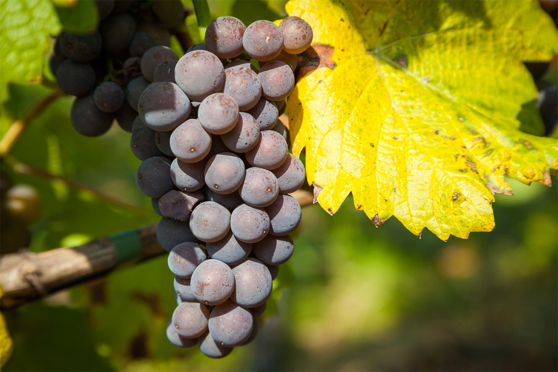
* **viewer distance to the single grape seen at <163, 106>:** 13.8 cm
